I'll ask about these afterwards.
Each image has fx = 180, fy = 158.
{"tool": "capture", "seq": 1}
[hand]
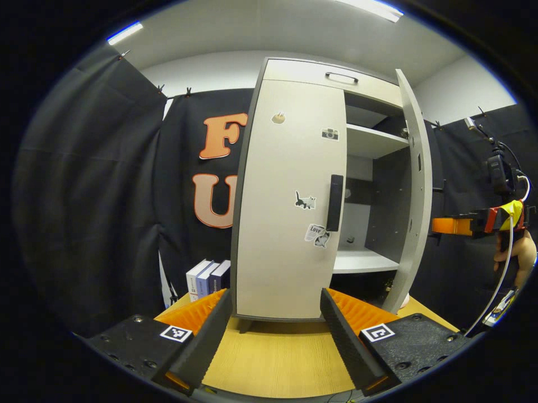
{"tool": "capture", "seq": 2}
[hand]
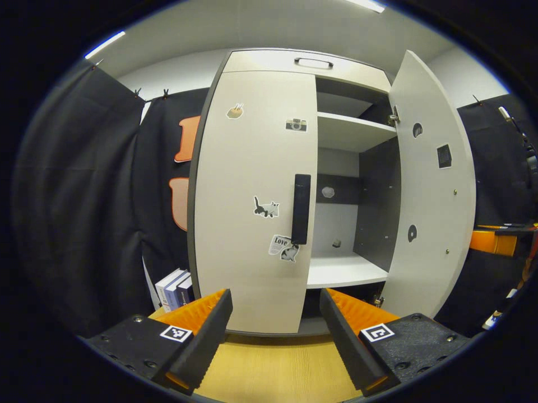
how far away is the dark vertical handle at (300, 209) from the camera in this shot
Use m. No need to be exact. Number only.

0.35

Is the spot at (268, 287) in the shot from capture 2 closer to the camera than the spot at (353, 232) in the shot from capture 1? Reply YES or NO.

YES

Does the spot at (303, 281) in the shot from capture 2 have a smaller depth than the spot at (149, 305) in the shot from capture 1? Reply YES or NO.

YES

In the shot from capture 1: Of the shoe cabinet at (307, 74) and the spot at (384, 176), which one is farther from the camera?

spot at (384, 176)

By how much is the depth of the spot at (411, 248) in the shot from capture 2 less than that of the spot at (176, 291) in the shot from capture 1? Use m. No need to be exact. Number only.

0.74

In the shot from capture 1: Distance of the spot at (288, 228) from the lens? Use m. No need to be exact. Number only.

0.46

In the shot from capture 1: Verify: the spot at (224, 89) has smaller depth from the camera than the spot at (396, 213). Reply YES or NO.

NO

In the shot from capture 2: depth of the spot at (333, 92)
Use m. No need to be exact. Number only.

0.47

